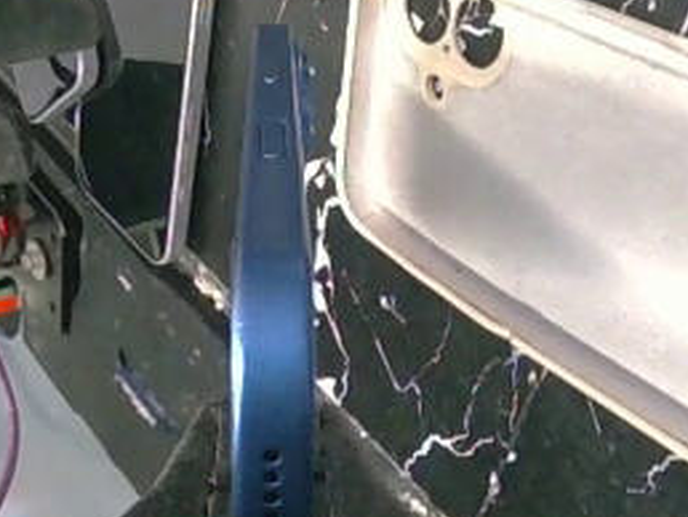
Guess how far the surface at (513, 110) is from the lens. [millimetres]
Approximately 237 millimetres.
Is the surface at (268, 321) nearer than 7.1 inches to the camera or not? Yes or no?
yes
